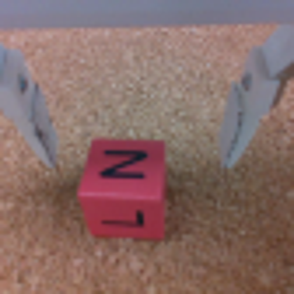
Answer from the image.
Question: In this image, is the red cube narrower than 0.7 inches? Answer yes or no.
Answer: No

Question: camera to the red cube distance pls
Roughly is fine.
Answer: 6 inches

